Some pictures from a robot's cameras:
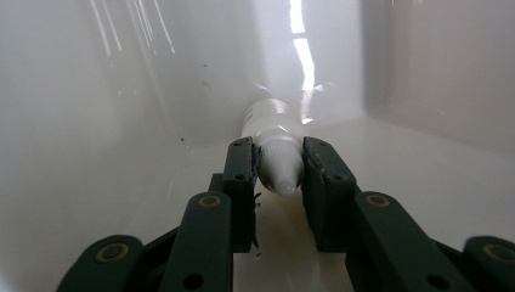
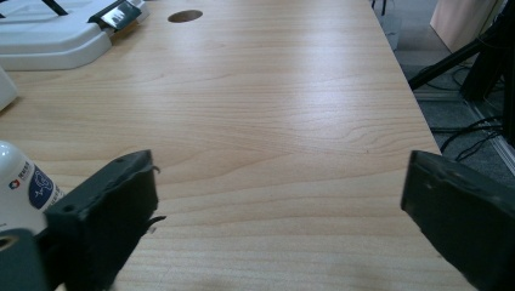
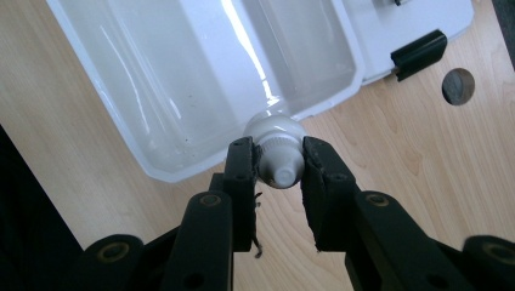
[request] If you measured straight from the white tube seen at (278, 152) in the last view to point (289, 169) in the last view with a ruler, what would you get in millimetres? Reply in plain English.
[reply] 8 millimetres or so.
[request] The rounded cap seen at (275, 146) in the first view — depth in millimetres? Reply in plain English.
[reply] Its depth is about 104 millimetres.
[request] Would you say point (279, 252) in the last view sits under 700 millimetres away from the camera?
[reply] Yes
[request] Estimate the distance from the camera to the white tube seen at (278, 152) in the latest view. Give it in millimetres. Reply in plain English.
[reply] Looks like 98 millimetres.
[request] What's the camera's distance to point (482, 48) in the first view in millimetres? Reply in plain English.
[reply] Approximately 128 millimetres.
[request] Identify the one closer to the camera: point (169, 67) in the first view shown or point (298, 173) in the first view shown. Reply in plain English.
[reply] The closer one is point (298, 173) in the first view shown.
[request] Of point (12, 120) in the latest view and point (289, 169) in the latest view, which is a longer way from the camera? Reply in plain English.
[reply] Point (12, 120) in the latest view is the more distant one.
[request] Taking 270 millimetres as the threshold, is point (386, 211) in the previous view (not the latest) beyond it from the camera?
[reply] No
